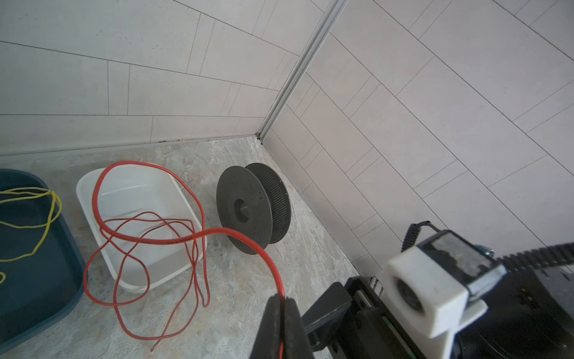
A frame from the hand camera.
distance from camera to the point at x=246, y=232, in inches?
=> 18.5
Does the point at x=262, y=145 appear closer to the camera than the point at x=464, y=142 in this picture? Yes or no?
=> No.
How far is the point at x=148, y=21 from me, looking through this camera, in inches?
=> 15.1
